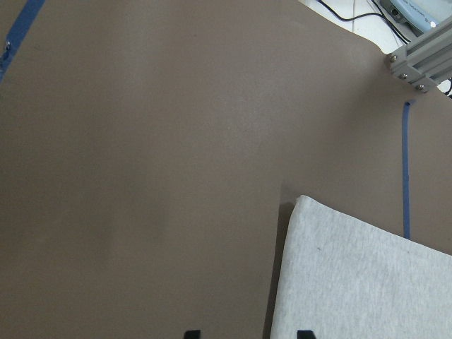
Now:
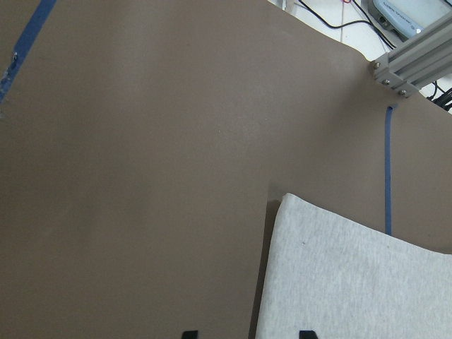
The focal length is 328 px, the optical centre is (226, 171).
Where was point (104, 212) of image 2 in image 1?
[103, 217]
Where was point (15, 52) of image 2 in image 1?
[8, 41]
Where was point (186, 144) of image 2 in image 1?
[193, 142]
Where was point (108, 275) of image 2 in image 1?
[108, 286]
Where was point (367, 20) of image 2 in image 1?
[379, 12]
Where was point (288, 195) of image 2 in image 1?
[303, 197]
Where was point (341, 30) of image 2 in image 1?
[352, 22]
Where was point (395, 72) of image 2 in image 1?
[413, 65]
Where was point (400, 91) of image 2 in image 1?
[418, 86]
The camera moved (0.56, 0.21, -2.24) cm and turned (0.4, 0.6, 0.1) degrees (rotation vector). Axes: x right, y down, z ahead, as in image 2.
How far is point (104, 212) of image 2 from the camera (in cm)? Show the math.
Match in image 1: (103, 217)
Lens distortion: small
Corrected for the turn = (103, 217) rotated by (-0.4, -0.6, -0.1) degrees = (99, 220)
Shift in y = 220 − 212 = 8 px, too small to triangulate
Depth ≈ 24.6 cm
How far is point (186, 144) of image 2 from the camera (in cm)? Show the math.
Match in image 1: (193, 142)
Lens distortion: small
Corrected for the turn = (193, 142) rotated by (-0.4, -0.6, -0.1) degrees = (189, 144)
Shift in x = 189 − 186 = 3 px, too small to triangulate
Depth ≈ 29.3 cm
